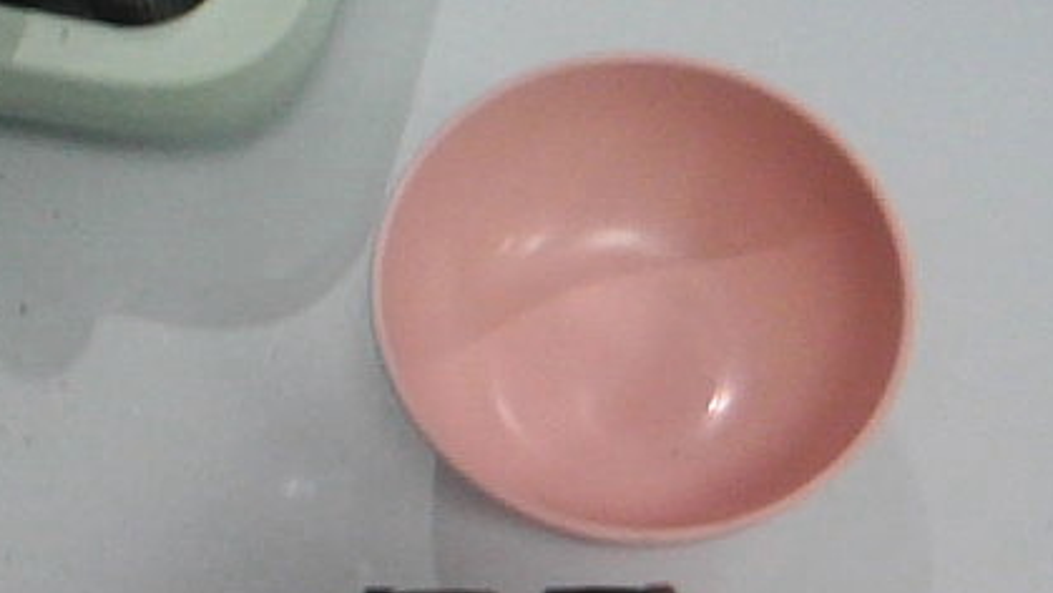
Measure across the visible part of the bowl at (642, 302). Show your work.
Real size: about 13.9 cm
Opposite edges: (373, 299), (908, 299)
Size in pixels = 908 - 373 = 535 px
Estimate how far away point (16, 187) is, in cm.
39.3
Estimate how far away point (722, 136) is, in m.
0.364
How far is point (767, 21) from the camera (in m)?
0.420
